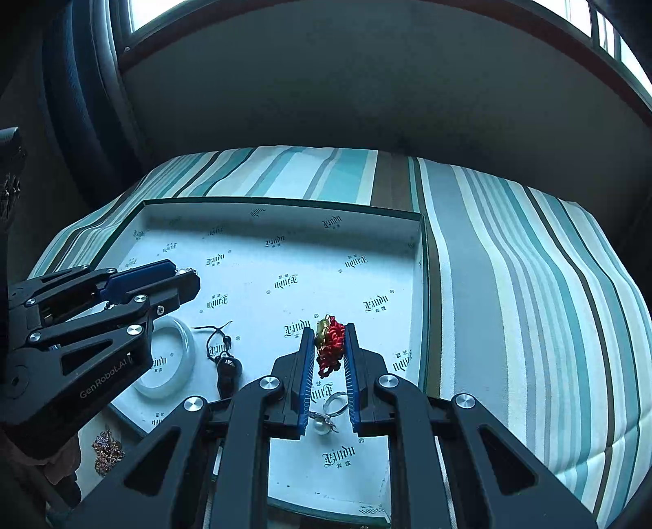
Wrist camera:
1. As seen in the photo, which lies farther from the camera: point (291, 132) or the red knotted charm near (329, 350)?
point (291, 132)
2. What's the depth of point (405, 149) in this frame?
0.557 m
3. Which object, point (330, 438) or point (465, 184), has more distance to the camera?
point (465, 184)
